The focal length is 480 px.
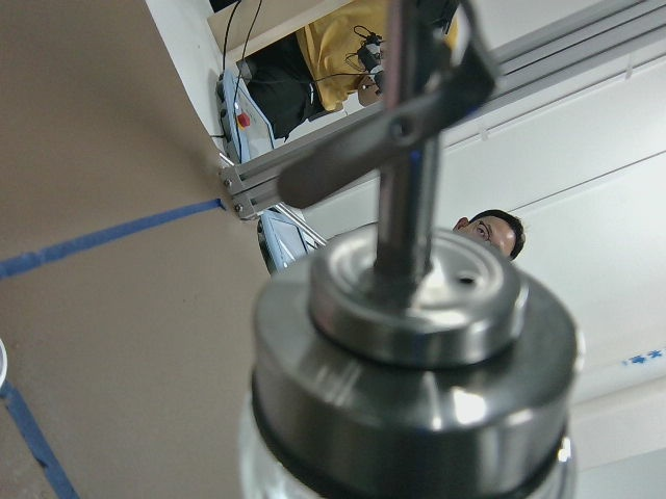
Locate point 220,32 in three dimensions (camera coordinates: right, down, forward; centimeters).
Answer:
(-27.8, -52.4, 116.9)

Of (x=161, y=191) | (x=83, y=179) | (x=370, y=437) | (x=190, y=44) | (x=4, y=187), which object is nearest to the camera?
(x=370, y=437)

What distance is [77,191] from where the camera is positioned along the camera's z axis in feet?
1.14

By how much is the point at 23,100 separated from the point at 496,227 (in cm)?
146.3

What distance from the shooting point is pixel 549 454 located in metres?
0.13

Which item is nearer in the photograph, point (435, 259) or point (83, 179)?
point (435, 259)

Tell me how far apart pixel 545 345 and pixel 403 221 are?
0.05 meters

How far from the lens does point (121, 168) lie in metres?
0.41

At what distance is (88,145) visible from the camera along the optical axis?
379 millimetres

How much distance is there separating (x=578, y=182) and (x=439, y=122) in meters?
2.55

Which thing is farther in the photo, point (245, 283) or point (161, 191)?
point (245, 283)

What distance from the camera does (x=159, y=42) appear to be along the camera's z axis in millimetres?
585

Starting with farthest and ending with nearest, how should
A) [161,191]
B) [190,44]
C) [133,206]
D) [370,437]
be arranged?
1. [190,44]
2. [161,191]
3. [133,206]
4. [370,437]

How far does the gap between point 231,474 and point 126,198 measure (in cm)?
24.2

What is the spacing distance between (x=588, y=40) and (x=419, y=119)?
1.577 ft

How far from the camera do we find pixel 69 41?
406 millimetres

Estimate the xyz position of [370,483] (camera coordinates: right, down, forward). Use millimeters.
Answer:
(9, 58, 117)

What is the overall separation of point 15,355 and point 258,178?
0.37 meters

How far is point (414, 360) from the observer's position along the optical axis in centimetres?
12.2

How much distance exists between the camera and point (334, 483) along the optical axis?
0.12 metres

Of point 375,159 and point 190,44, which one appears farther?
point 190,44

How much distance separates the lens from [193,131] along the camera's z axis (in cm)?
57.3

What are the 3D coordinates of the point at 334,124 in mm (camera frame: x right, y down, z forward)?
(0, -144, 560)
